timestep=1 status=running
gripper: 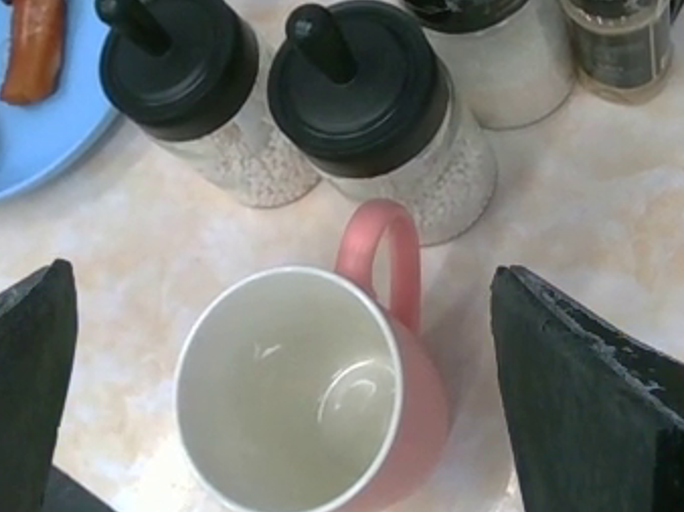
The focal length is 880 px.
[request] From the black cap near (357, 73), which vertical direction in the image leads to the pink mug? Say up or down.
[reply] Down
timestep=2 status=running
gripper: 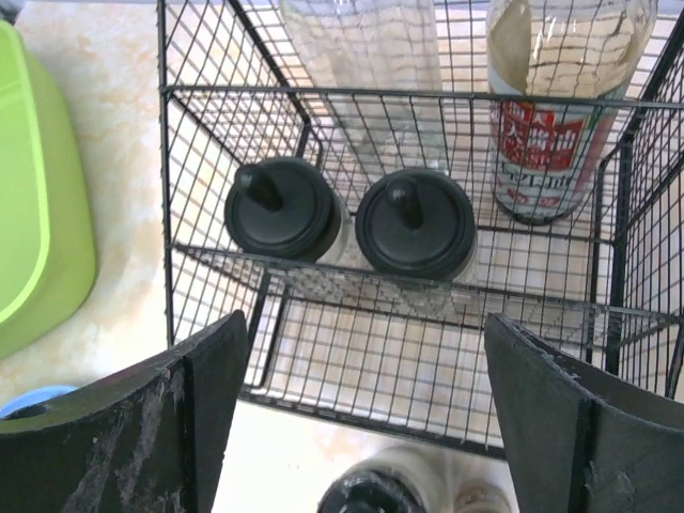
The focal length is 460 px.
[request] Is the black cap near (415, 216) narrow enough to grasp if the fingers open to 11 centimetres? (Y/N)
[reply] Y
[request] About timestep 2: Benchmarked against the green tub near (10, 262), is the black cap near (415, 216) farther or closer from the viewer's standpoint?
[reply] Closer
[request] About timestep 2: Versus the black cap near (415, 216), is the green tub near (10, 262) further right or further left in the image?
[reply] Left
